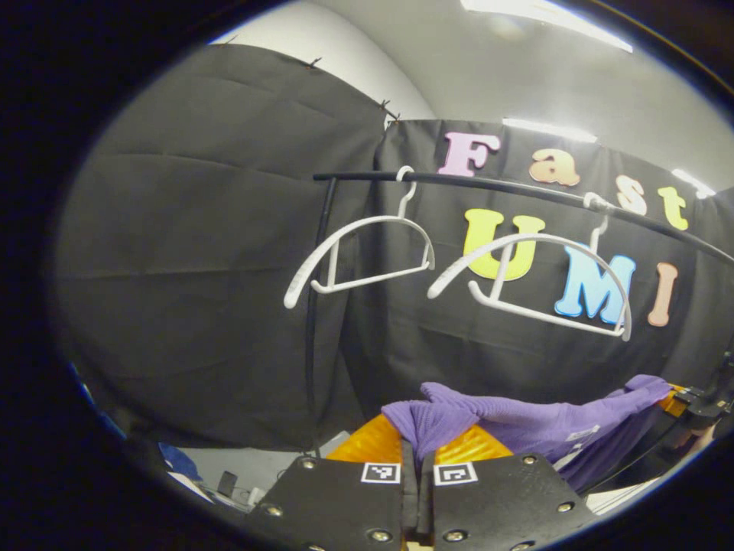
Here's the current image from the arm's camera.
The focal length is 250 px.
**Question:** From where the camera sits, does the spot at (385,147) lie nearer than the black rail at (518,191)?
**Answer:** No.

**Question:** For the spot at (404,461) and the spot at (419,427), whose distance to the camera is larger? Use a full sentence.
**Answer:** Between the spot at (404,461) and the spot at (419,427), the more distant from the lens is the spot at (419,427).

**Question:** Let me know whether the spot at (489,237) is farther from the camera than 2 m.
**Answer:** No.

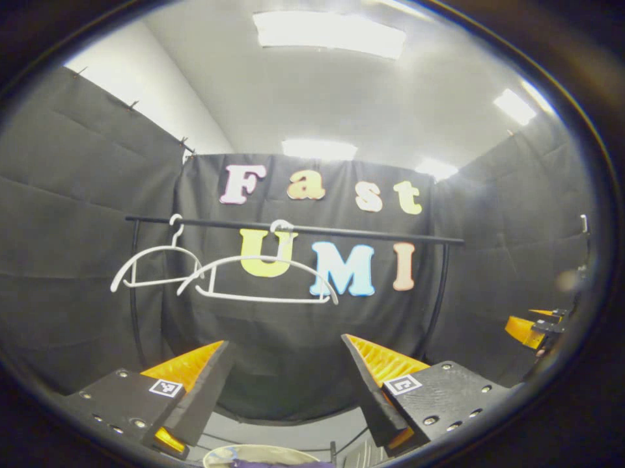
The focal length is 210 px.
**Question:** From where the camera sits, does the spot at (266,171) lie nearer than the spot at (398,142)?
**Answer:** Yes.

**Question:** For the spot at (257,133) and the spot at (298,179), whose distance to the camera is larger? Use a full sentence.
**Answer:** Between the spot at (257,133) and the spot at (298,179), the more distant from the lens is the spot at (257,133).

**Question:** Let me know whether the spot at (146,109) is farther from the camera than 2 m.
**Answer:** No.

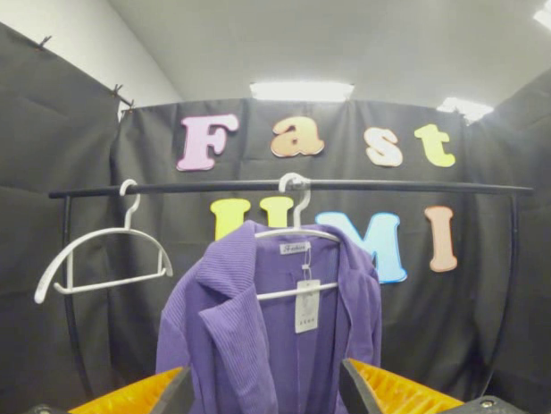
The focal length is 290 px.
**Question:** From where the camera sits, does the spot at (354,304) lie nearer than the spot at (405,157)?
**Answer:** Yes.

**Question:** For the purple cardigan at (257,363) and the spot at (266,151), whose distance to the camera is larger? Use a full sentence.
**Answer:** Between the purple cardigan at (257,363) and the spot at (266,151), the more distant from the lens is the spot at (266,151).

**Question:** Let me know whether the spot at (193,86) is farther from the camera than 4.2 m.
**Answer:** No.

